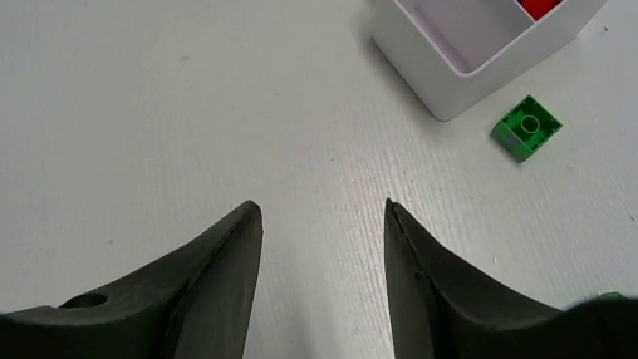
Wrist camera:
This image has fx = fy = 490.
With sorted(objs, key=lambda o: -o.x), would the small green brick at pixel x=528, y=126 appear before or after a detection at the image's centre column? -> Before.
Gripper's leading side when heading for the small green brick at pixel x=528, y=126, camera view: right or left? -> Right.
